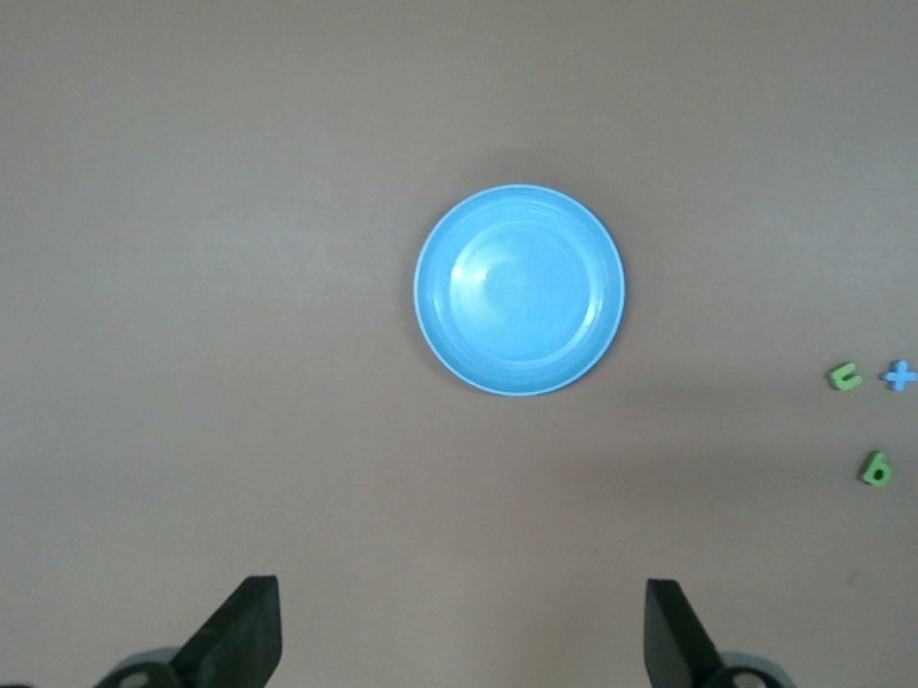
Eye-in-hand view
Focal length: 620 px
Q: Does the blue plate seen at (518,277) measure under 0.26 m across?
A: Yes
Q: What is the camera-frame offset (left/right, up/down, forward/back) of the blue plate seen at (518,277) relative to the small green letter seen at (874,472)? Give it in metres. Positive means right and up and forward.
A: -0.363, +0.195, -0.018
